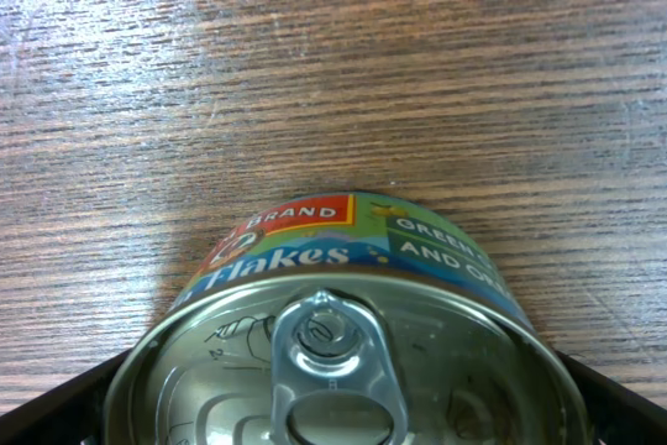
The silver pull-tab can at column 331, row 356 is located 3.4 centimetres from the end effector's fingertips.
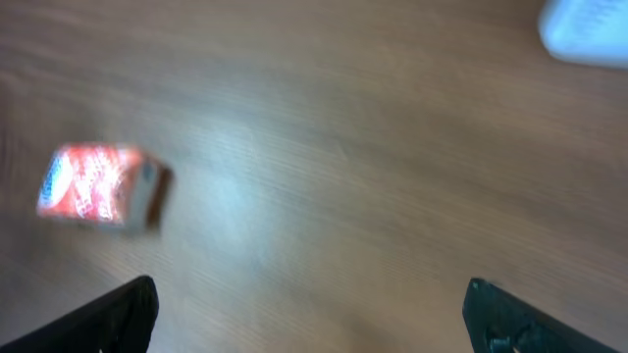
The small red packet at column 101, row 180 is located 18.9 centimetres from the end effector's fingertips.
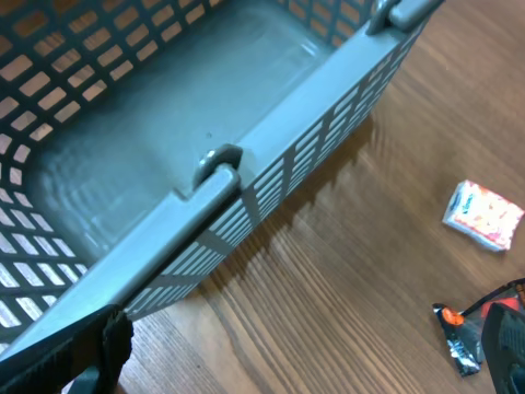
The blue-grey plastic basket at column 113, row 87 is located 40.2 centimetres from the end effector's fingertips.
